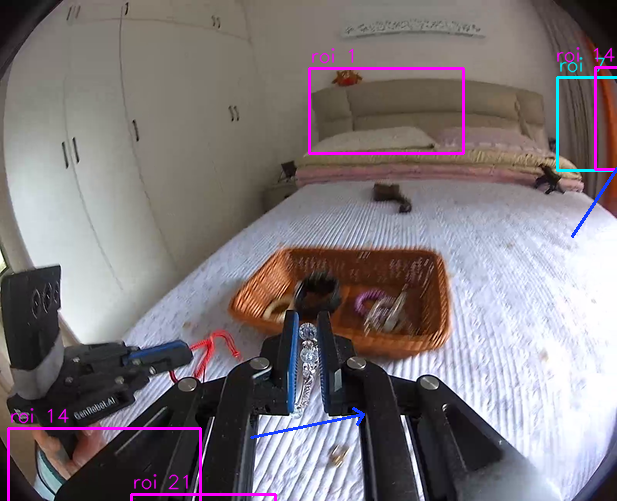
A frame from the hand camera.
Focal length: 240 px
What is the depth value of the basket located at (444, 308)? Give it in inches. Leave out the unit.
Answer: 8.9
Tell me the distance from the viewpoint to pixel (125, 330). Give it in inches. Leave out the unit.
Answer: 34.9
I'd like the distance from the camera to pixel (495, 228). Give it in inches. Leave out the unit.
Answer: 18.7
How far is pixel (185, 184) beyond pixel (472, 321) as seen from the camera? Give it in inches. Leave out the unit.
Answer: 37.8
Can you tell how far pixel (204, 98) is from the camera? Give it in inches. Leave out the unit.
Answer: 48.6
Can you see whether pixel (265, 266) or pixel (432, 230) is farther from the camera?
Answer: pixel (432, 230)
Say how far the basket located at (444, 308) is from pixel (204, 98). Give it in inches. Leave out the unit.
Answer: 68.5
